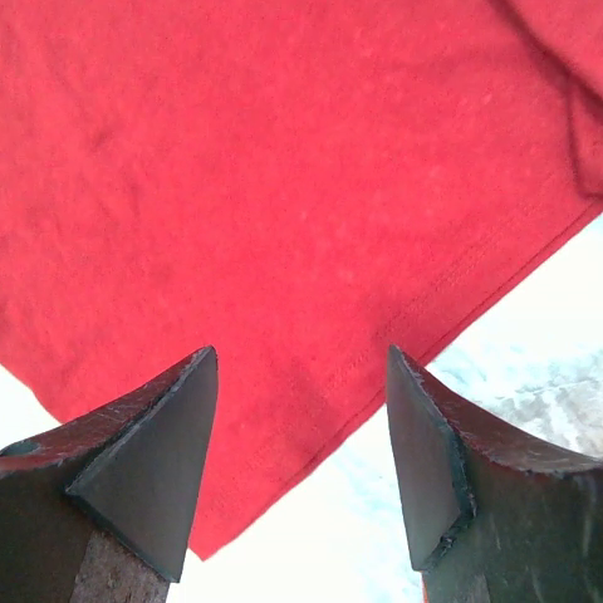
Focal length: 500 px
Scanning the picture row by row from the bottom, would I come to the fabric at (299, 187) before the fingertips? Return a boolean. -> False
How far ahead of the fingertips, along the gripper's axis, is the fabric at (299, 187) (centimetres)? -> 11.5
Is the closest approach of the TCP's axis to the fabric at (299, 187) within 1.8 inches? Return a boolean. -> True
